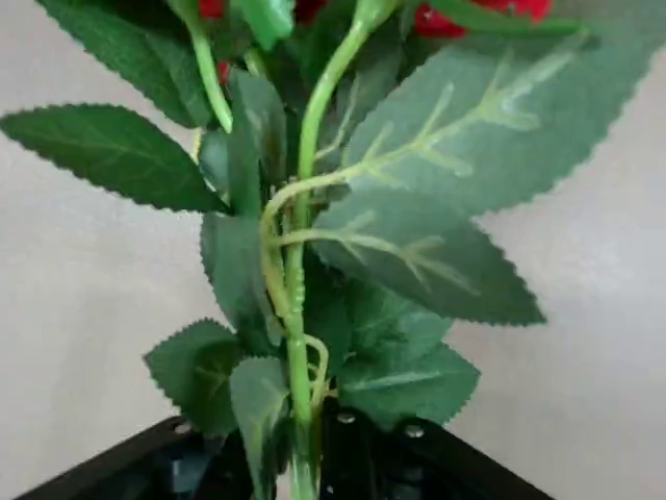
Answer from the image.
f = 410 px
Under 0.3 m from the camera, the surface at (x=549, y=215)?
Yes.
Taking depth into account, what's the distance between the surface at (x=267, y=331) and the surface at (x=528, y=149)? Use m.
~0.065 m.
what depth is the surface at (x=453, y=42) at
Use m.
~0.066 m.
Which of these two is further from the camera: the surface at (x=574, y=83), the surface at (x=267, y=331)?
The surface at (x=267, y=331).
What is the true 3D distance from the surface at (x=232, y=415) to the surface at (x=574, y=83)? Use m.
~0.086 m.
Distance of the surface at (x=453, y=42) relative to the surface at (x=549, y=215)? Use m.
~0.149 m.
